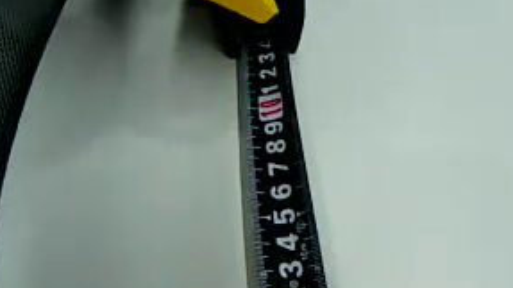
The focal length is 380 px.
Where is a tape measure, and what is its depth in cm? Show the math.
Position in the image: (285, 262)
Edges: (246, 207), (309, 196)
Size in pixels = √((309 - 246)² + (207 - 196)²) = 64 px
Real size ≈ 2.3 cm
Depth = focal length × real size / size in pixels = 380 × 2.3 / 64 = 13.7 cm
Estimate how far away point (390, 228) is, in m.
0.141
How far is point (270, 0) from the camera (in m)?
0.145
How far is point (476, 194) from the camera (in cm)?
14.7
